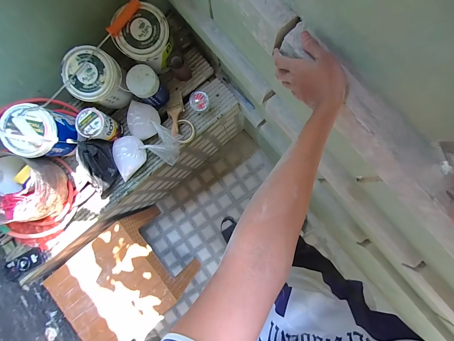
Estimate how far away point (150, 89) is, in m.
0.84
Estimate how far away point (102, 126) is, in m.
0.85
